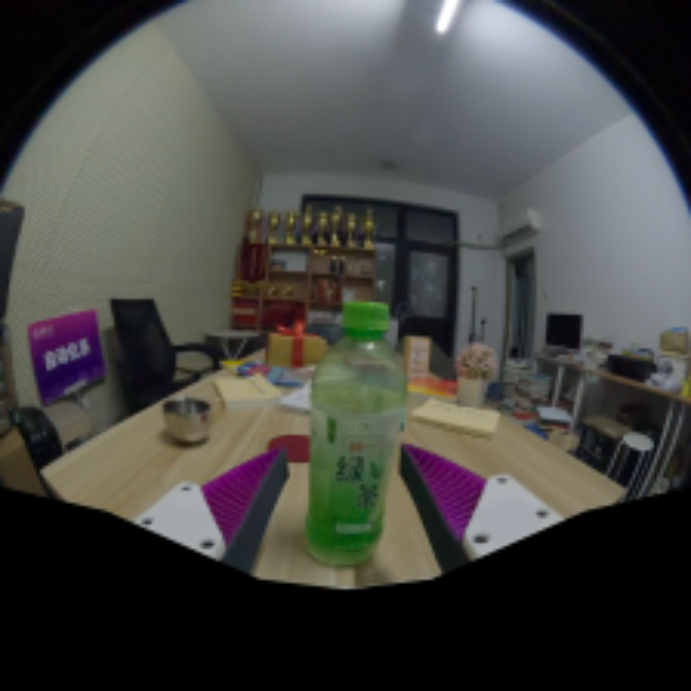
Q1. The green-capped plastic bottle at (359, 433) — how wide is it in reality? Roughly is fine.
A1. 4 centimetres or so.

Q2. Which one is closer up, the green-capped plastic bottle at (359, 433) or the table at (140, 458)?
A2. That's the green-capped plastic bottle.

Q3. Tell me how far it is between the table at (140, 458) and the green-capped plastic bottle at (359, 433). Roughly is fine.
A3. About 34 centimetres apart.

